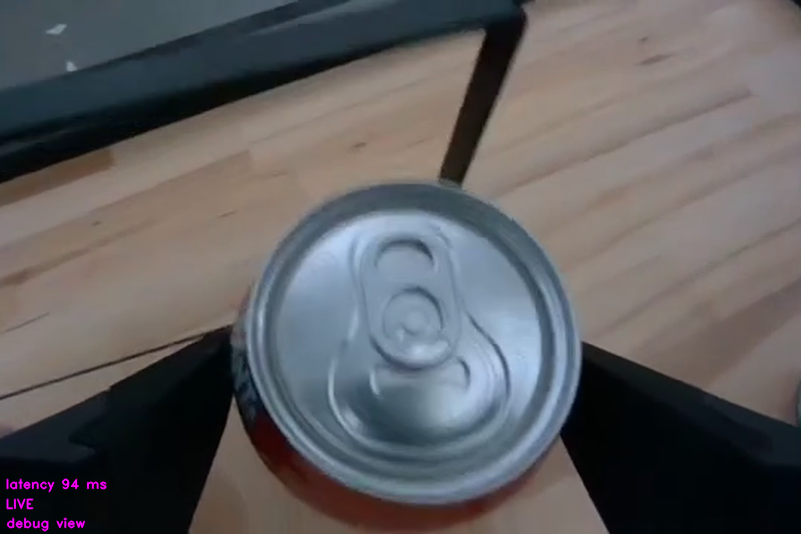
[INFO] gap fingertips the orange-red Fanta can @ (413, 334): 3.1 cm.
